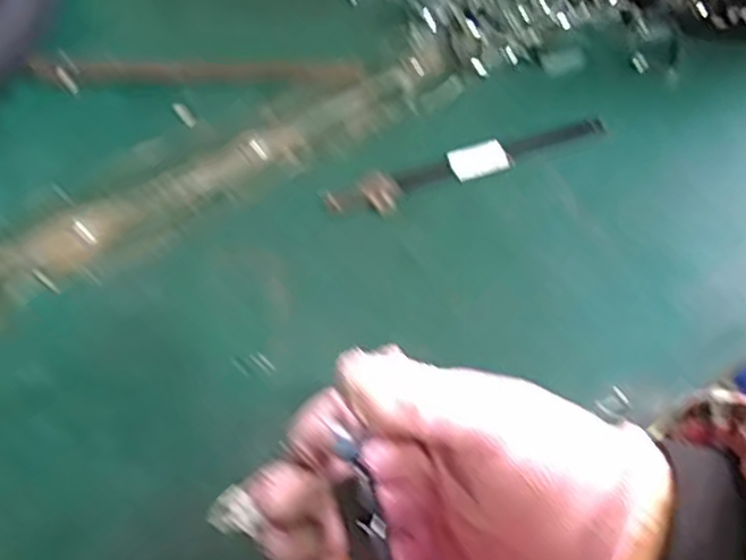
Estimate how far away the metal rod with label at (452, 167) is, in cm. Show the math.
Edges: (330, 211), (600, 121)
Physical size: about 17.1 cm
Size in the image = sqrt((600 - 330)^2 + (211 - 121)^2) = 285 px
Focal length: about 760 px
Depth = focal length * physical size / size in the image = 760 * 17.1 / 285 = 45.6 cm
